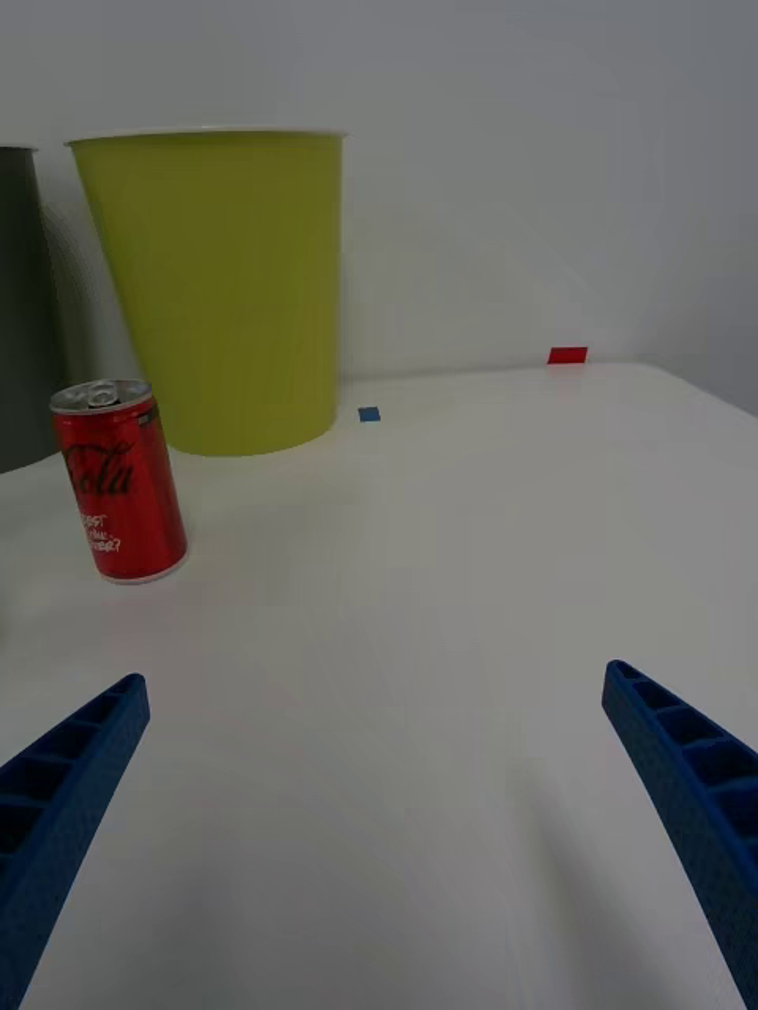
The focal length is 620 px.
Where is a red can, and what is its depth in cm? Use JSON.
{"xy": [114, 450], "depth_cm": 31.1}
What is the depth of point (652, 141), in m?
0.609
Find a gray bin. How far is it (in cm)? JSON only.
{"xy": [30, 335], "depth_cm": 48.8}
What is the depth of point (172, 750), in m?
0.249
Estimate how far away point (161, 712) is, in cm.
26.7
